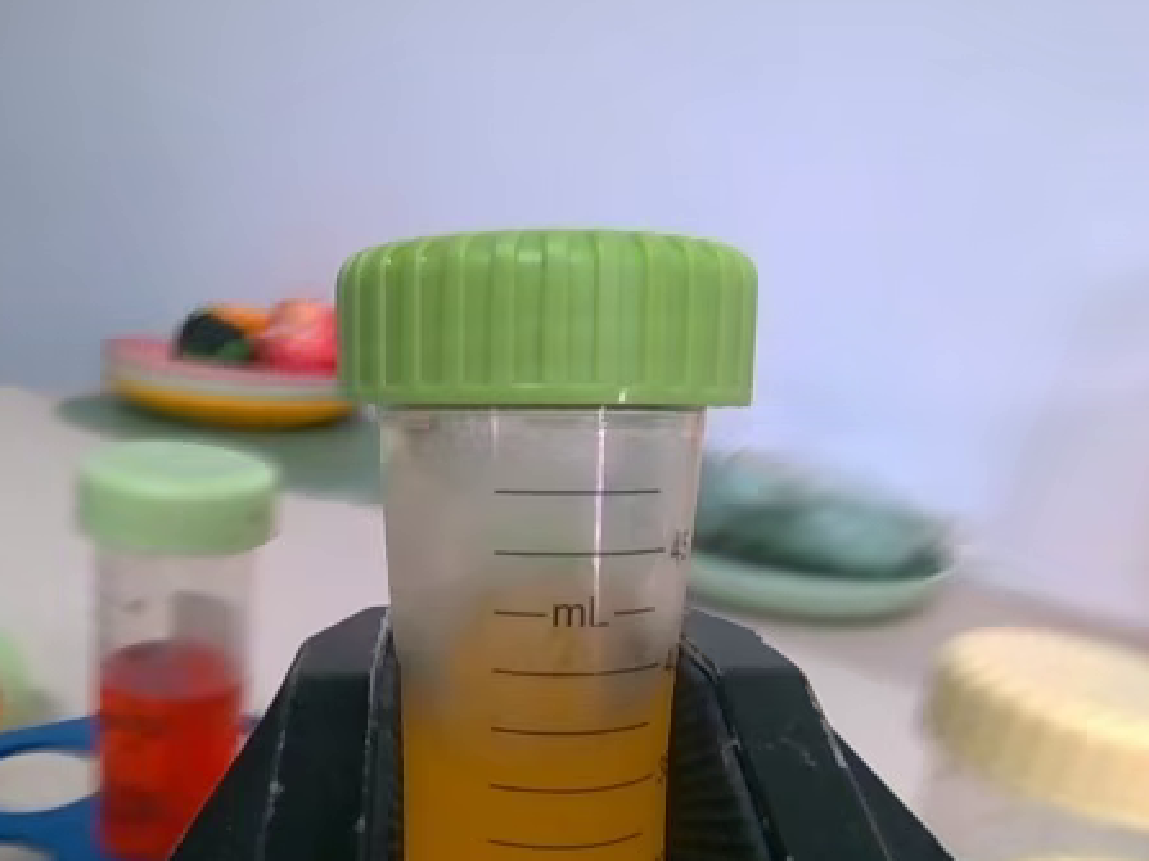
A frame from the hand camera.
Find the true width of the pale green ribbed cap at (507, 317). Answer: 0.012 m
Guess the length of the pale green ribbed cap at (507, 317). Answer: 0.032 m
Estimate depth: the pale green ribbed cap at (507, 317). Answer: 0.072 m
